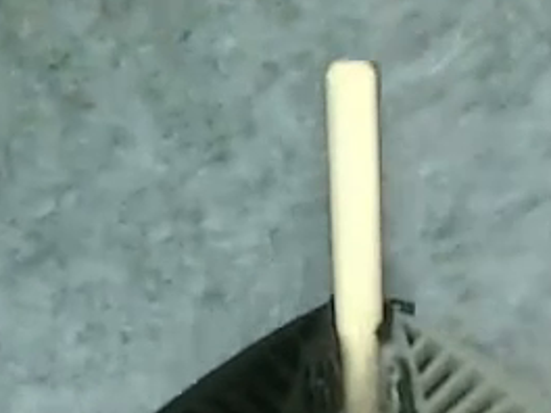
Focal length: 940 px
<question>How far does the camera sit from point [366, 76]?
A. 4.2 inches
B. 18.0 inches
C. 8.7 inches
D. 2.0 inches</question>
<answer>A</answer>
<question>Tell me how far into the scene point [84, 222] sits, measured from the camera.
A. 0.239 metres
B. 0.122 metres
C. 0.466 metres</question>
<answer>B</answer>
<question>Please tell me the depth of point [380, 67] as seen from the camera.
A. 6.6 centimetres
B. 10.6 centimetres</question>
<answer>B</answer>
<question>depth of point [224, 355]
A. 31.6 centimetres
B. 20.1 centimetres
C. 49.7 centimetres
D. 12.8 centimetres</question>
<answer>D</answer>
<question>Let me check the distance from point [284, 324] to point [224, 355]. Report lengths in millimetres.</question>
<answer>10 millimetres</answer>
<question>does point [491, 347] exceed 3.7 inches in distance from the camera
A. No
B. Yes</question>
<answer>B</answer>
